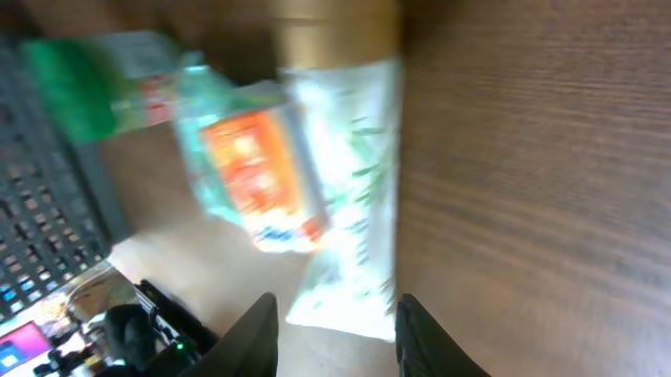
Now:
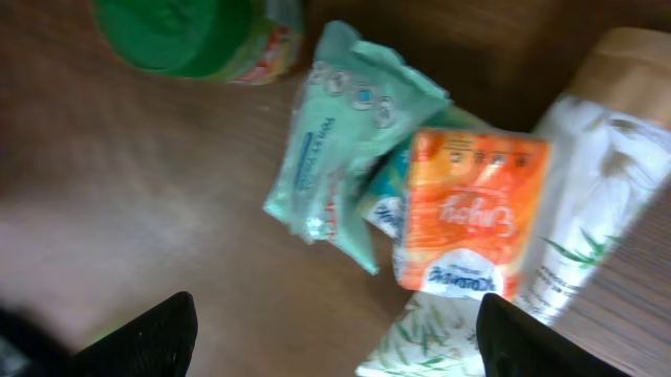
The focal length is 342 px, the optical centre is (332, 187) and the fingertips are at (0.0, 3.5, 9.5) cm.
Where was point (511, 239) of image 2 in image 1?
[287, 193]
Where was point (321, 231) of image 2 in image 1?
[227, 214]
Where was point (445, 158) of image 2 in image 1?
[222, 145]
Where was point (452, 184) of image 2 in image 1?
[234, 163]
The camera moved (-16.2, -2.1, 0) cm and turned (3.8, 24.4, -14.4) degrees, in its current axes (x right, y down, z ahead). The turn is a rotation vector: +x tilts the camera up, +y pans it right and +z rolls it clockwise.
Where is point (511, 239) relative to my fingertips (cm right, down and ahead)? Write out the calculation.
Same point in image 1: (287, 193)
Lens distortion: small
Corrected for the turn = (287, 193) rotated by (-3.8, -24.4, 14.4) degrees = (117, 185)
Disparity in x = 117 - 511 = -394 px
Pixels from centre = 117 - 332 = -215 px
Depth = (focal length × move right - pixels from centre × move ahead) / disparity = (342 × (-16.2) - (-215) × 0) / (-394) = (-5540.4 - 0) / (-394) = -5540.4 / (-394) = 14.1 cm
Right of the camera = (x - centre x) × depth / focal length = (511 - 332) × 14.1 / 342 = 7.4 cm
Down from the camera = (y - centre y) × depth / focal length = (239 - 187) × 14.1 / 342 = 2.1 cm
Offset = (right, down, depth) - fingertips = (7.4, 2.1, 14.1) - (0.0, 3.5, 9.5) = (7.4, -1.4, 4.6) cm
If I closed now, would that point be between the fingertips? no
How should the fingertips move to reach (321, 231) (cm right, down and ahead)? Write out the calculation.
Same point in image 1: (227, 214)
Lens distortion: small
Corrected for the turn = (227, 214) rotated by (-3.8, -24.4, 14.4) degrees = (22, 191)
Disparity in x = 22 - 321 = -299 px
Pixels from centre = 22 - 332 = -310 px
Depth = (focal length × move right - pixels from centre × move ahead) / disparity = (342 × (-16.2) - (-310) × 0) / (-299) = (-5540.4 - 0) / (-299) = -5540.4 / (-299) = 18.5 cm
Right of the camera = (x - centre x) × depth / focal length = (321 - 332) × 18.5 / 342 = -0.6 cm
Down from the camera = (y - centre y) × depth / focal length = (231 - 187) × 18.5 / 342 = 2.4 cm
Offset = (right, down, depth) - fingertips = (-0.6, 2.4, 18.5) - (0.0, 3.5, 9.5) = (-0.6, -1.1, 9.0) cm
If I closed now, would that point be between the fingertips? no
